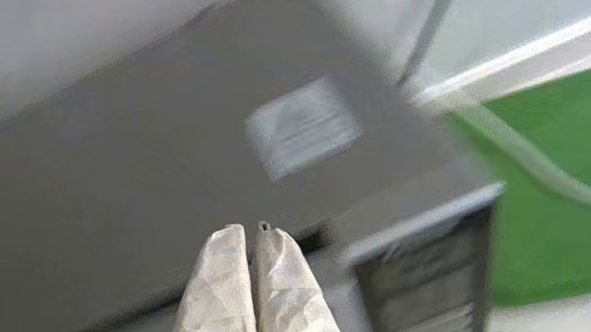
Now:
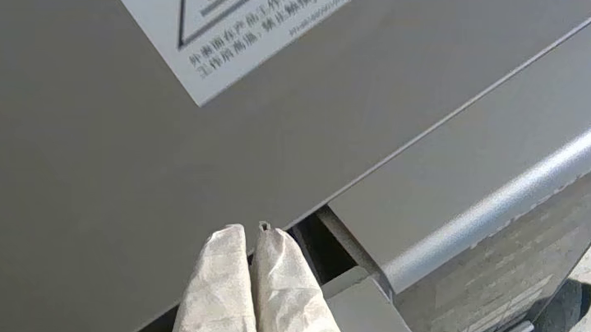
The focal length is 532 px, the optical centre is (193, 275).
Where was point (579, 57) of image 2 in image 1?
[428, 184]
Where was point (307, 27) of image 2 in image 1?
[330, 156]
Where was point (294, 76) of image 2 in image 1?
[320, 175]
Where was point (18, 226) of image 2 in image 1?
[186, 221]
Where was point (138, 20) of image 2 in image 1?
[257, 140]
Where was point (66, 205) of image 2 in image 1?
[210, 214]
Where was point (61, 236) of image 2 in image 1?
[205, 227]
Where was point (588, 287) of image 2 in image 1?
out of view
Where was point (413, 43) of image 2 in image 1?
[370, 169]
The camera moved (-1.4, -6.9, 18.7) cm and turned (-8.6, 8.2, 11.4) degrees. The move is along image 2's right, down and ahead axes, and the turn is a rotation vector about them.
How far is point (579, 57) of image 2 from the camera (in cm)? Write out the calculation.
In image 1: (428, 184)
Lens distortion: too large to triangulate
Estimated depth ~ 12.0 cm
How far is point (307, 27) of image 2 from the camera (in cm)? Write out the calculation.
In image 1: (330, 156)
Lens distortion: small
With the camera's turn undone = (330, 156) rotated by (8.6, -8.2, -11.4) degrees = (222, 55)
Disparity in x = 222 - 307 = -85 px
Pixels from centre = 222 - 193 = 29 px
Depth = (focal length * move right - pixels from centre * move ahead) / disparity = (532 * (-1.4) - 29 * 18.7) / (-85) = (-744.8 - 542.3) / (-85) = -1287.1 / (-85) = 15.1 cm
